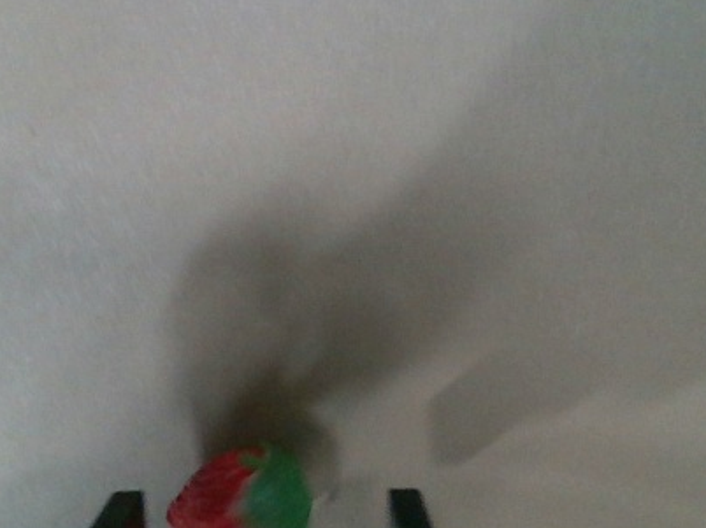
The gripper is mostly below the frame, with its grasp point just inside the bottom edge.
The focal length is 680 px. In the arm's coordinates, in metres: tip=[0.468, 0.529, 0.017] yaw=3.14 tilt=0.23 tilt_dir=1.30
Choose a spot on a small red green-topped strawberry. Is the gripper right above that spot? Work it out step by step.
Small red green-topped strawberry: pixel (241, 509)
Going straight down, the gripper lands at: (267, 516)
Offset right in the picture ≈ -0.004 m
Offset up in the picture ≈ 0.012 m
Picture right, in the arm's axes = (cos(yaw), sin(yaw)) = (cos(3.14), sin(3.14)) = (-1.000, 0.002)
Picture up, in the arm's axes = (-sin(yaw), cos(yaw)) = (-0.002, -1.000)
Move = offset right * picture right + offset up * picture up = -0.004 * (-1.000, 0.002) + 0.012 * (-0.002, -1.000) = (0.004, -0.012) m
Goal = tip + move = (0.468, 0.529) + (0.004, -0.012) = (0.472, 0.517) m
Distance to move = sqrt(0.004^2 + (-0.012)^2) = 0.013 m
Lined up (within 0.02 m)? 0.013 < 0.02, so yes
